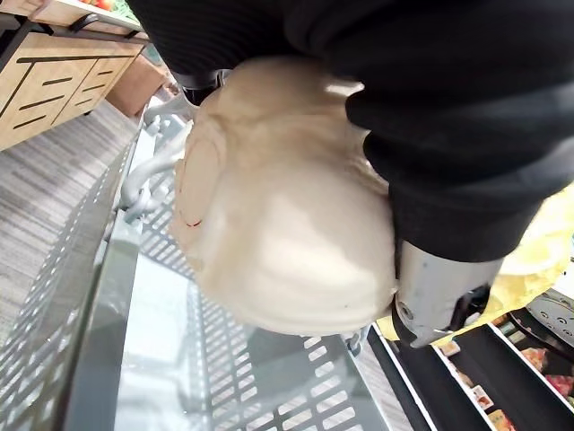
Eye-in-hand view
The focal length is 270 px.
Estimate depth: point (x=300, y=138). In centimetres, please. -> About 7.6 centimetres
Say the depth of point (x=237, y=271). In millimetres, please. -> About 79 millimetres
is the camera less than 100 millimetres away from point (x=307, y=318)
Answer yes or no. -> Yes
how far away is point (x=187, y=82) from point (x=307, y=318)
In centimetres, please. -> About 9.6 centimetres
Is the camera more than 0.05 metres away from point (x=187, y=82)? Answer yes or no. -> Yes
